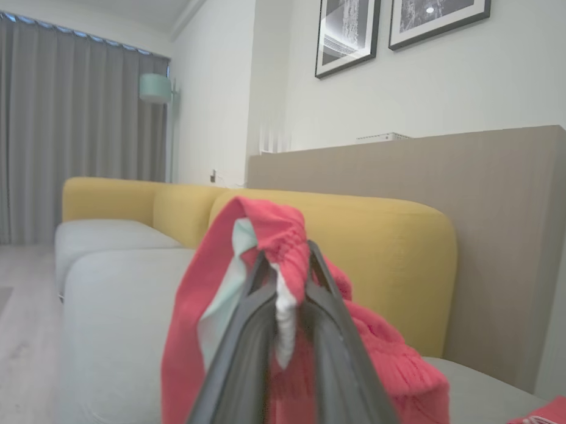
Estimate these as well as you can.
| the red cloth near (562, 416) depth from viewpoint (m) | 0.37 |
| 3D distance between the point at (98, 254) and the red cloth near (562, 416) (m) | 1.46 |
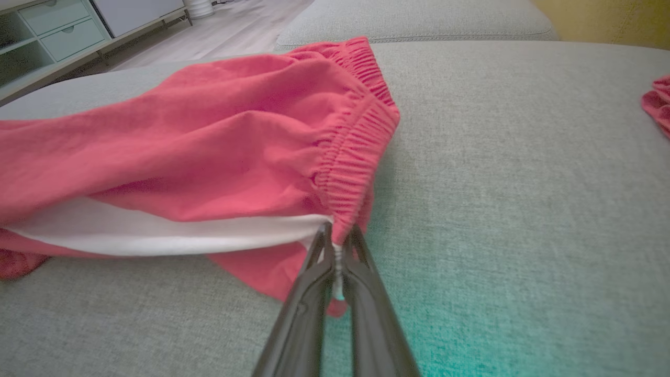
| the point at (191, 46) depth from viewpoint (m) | 1.89 |
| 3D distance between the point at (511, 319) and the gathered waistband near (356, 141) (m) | 0.09 |
